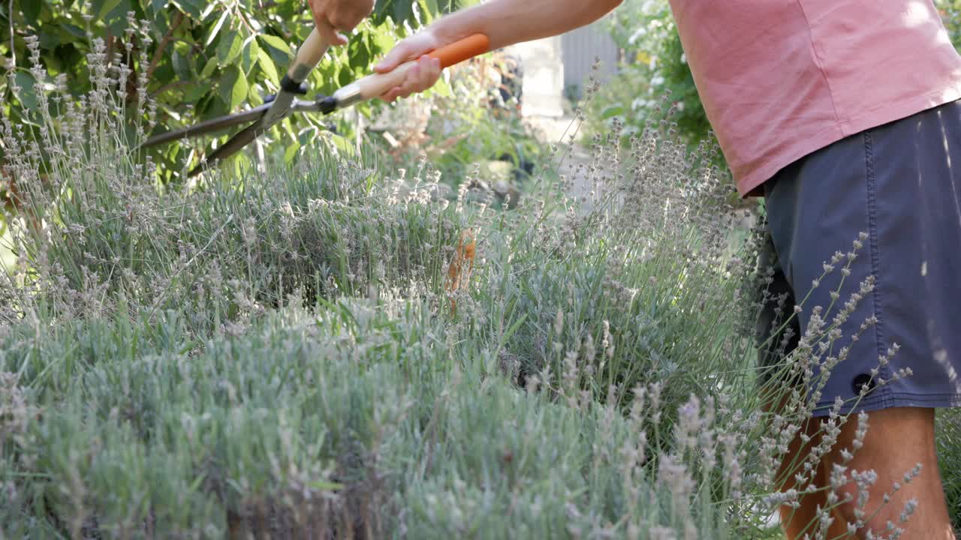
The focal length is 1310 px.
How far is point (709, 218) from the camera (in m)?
1.811
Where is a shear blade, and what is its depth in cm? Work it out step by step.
Pixel: (209, 126)
Opposite edges: (143, 145), (269, 108)
Size in the image = √((269 − 143)² + (145 − 108)²) = 131 px
Physical size ≈ 20.6 cm
Distance = focal length × physical size ÷ size in the image = 1310 × 20.6 ÷ 131 = 206.0 cm
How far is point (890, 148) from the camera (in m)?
1.446
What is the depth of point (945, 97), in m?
1.455
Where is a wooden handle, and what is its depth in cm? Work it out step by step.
Pixel: (440, 54)
Opposite edges: (360, 91), (489, 40)
Size in the image = √((489 − 360)² + (91 − 40)²) = 139 px
Physical size ≈ 18.4 cm
Distance = focal length × physical size ÷ size in the image = 1310 × 18.4 ÷ 139 = 173.4 cm
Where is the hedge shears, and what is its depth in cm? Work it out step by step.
Pixel: (311, 106)
Opposite edges: (146, 146), (486, 37)
Size in the image = √((486 − 146)² + (146 − 37)²) = 357 px
Physical size ≈ 51.1 cm
Distance = focal length × physical size ÷ size in the image = 1310 × 51.1 ÷ 357 = 187.5 cm
